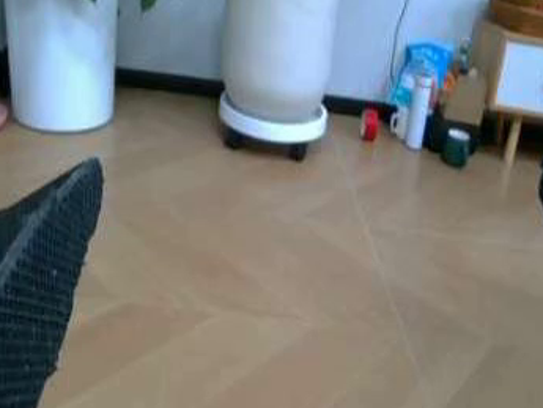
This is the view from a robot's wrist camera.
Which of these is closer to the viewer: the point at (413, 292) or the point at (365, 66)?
The point at (413, 292).
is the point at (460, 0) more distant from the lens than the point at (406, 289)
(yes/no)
Yes.
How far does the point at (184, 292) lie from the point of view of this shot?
1.13 m.
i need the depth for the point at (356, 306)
1.17 m.
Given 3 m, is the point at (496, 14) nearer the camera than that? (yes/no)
Yes.
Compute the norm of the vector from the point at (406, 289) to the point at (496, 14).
1.19 m.
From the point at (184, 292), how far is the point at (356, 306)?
0.39 m.
